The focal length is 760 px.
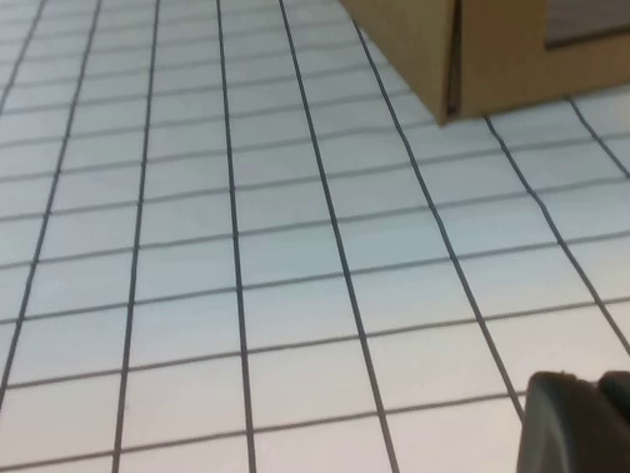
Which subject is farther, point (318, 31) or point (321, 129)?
point (318, 31)

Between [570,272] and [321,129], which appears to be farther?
[321,129]

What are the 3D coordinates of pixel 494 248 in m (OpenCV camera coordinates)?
(0.072, 0.005, 0.309)

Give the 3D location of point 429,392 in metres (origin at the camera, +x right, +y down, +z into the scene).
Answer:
(0.038, 0.052, 0.254)

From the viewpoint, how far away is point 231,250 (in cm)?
32.5

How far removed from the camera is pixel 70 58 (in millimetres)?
504

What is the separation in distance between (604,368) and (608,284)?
43 mm

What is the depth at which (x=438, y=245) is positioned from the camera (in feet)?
1.031

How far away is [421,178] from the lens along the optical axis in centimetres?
35.4

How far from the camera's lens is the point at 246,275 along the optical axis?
0.311m

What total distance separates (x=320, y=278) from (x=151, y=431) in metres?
0.092

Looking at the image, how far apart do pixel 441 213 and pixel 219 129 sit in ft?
0.460

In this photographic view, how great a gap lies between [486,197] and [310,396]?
132mm

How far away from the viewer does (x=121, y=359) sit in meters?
0.280

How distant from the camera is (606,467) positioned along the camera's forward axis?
82mm

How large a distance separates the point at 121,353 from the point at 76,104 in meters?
0.218

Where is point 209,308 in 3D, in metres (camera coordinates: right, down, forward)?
(-0.042, 0.028, 0.298)

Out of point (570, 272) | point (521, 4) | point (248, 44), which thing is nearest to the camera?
point (570, 272)

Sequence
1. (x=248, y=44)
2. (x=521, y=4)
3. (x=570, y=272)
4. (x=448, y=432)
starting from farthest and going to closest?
(x=248, y=44), (x=521, y=4), (x=570, y=272), (x=448, y=432)

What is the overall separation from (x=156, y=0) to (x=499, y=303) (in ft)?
1.297

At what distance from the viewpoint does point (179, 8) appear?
0.555 m

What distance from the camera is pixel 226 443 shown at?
9.65 inches

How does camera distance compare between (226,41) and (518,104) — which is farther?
(226,41)
